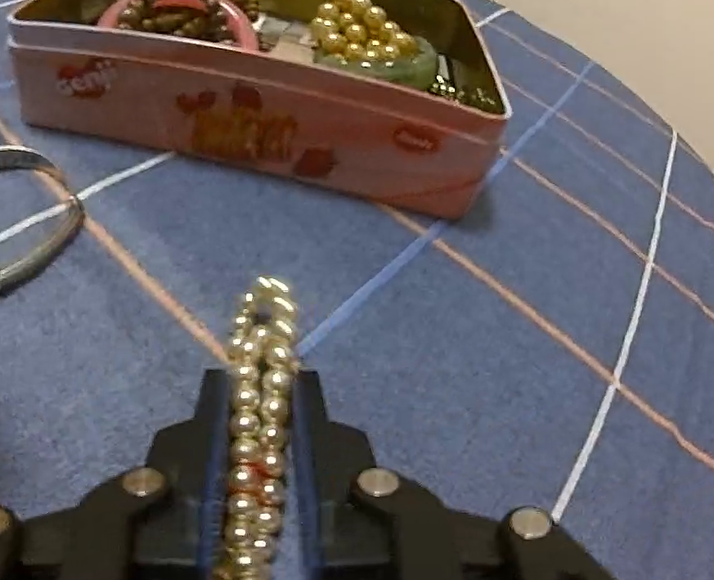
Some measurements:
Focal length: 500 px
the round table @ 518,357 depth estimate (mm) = 166
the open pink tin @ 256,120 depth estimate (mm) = 169
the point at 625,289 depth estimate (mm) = 207
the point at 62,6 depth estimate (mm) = 174
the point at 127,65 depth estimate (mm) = 151
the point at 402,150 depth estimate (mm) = 175
